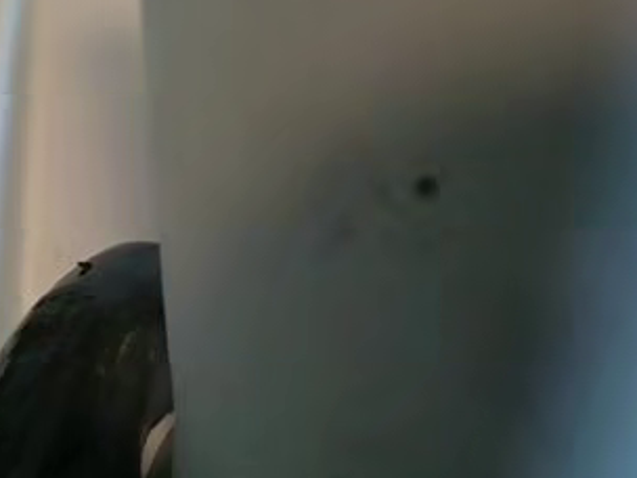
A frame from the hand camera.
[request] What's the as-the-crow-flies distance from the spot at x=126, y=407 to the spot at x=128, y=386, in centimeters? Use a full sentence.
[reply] The spot at x=128, y=386 lies at a distance from the spot at x=126, y=407 of about 0.2 cm.
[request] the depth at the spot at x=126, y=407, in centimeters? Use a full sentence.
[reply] From the lens, the spot at x=126, y=407 is about 6.8 cm away.
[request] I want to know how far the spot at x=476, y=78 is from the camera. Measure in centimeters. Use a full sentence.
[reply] The estimated depth of the spot at x=476, y=78 from the camera is 5.0 cm.
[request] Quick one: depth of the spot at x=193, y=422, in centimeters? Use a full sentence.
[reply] The camera sees the spot at x=193, y=422 at a depth of 6.2 cm.
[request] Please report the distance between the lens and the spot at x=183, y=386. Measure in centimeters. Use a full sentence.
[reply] The camera sees the spot at x=183, y=386 at a depth of 6.3 cm.
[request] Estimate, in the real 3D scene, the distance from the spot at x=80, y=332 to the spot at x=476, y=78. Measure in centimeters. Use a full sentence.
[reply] The vector from the spot at x=80, y=332 to the spot at x=476, y=78 has a length of 3.9 cm.
